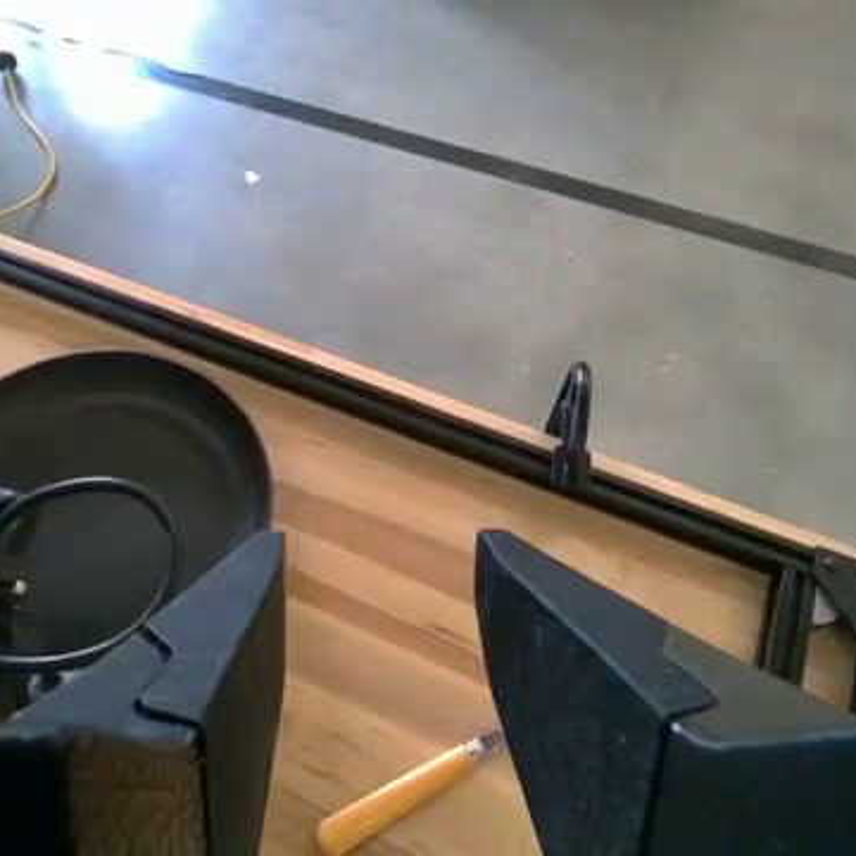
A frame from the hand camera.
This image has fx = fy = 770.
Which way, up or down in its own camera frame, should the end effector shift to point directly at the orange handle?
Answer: down
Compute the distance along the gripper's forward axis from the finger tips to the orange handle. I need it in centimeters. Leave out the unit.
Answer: 22.9
